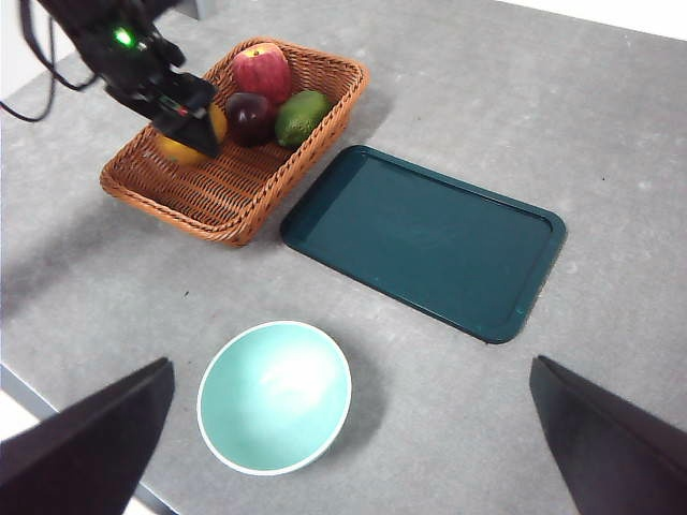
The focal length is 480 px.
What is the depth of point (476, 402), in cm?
40.9
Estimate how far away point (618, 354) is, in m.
0.420
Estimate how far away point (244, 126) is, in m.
0.557
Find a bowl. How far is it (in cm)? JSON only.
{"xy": [275, 397], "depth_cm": 43.1}
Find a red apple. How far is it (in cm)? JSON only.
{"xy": [262, 71], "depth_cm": 57.2}
